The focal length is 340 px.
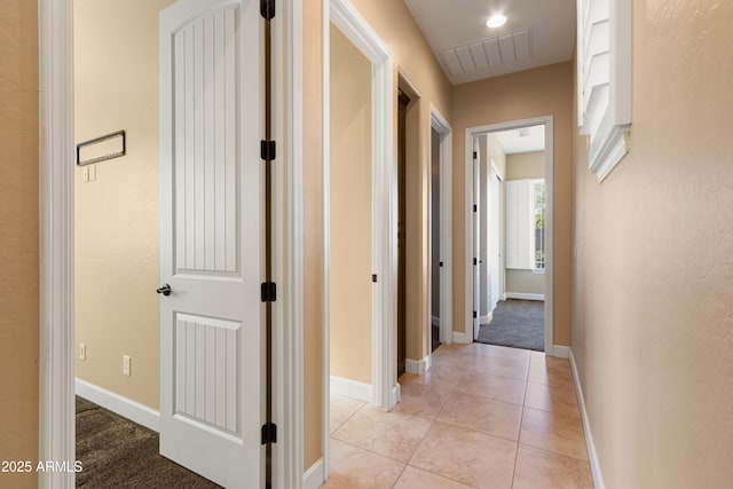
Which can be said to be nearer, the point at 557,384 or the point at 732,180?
the point at 732,180

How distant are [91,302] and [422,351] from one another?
2.55 m

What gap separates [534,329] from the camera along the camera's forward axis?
4.48 m

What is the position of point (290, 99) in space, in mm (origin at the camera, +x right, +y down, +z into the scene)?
(-330, -631, 1460)

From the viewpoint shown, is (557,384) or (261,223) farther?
(557,384)

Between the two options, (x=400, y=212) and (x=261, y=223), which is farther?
(x=400, y=212)

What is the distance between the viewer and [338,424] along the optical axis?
2148mm

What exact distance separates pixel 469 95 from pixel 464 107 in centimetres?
13

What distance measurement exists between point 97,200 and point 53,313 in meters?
1.98

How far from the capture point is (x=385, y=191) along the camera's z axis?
2.33 meters

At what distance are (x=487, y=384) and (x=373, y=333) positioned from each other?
43.7 inches

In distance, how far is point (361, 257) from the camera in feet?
8.18

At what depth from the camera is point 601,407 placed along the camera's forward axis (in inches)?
58.6

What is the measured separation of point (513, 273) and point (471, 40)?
511 centimetres

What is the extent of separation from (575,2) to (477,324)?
3.18 m

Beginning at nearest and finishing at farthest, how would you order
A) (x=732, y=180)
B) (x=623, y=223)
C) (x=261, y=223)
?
(x=732, y=180) → (x=623, y=223) → (x=261, y=223)

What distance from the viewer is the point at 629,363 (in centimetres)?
104

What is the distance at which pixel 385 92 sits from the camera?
2.33 metres

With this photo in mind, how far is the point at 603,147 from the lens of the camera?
1.24 m

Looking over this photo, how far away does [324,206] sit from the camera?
1683 millimetres

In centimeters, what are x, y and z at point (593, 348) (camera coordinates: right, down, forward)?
(117, 54, 173)

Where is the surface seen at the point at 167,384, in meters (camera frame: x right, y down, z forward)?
(-1.06, 0.75, 1.80)

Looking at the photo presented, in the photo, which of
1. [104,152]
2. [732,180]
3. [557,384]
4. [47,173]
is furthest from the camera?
[557,384]
